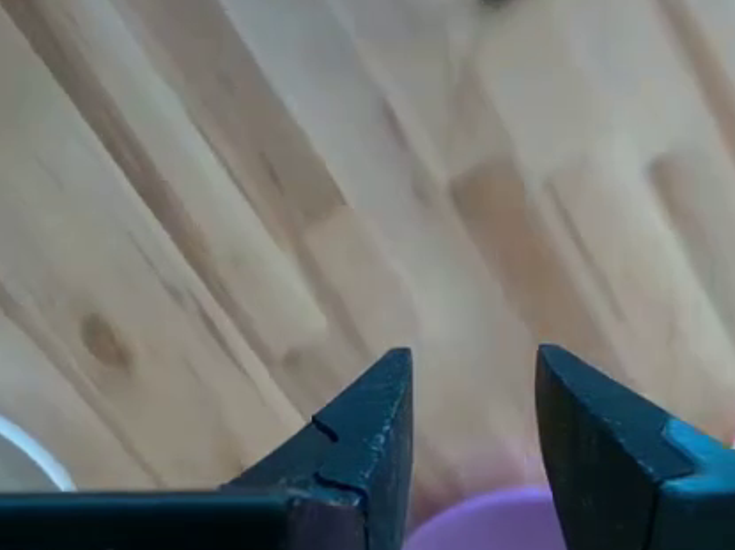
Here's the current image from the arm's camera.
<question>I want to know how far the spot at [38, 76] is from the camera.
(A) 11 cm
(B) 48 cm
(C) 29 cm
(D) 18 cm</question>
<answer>C</answer>
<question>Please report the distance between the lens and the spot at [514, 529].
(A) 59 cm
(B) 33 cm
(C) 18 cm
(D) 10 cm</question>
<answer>B</answer>
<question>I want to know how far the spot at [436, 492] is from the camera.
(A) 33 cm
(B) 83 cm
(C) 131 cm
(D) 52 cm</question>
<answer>A</answer>
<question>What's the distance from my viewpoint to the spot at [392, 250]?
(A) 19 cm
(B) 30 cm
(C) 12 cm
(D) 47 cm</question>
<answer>B</answer>
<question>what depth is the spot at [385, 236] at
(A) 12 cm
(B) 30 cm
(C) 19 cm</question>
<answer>B</answer>
